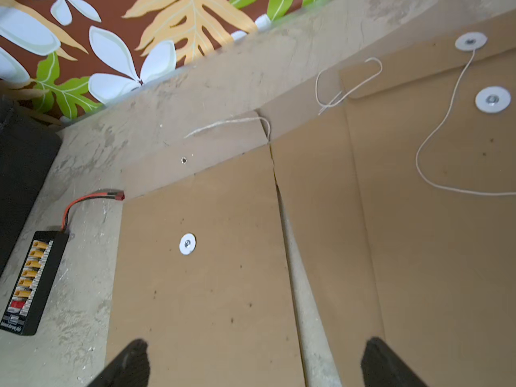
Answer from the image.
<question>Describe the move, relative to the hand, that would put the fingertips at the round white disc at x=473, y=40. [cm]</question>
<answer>21.0 to the right, 10.0 up, 23.6 forward</answer>
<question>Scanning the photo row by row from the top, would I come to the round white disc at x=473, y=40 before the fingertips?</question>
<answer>yes</answer>
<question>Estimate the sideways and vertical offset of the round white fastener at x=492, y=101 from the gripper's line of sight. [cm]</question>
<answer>20.6 to the right, 5.5 up</answer>
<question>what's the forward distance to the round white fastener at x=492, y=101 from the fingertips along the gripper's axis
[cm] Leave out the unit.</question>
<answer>18.6</answer>
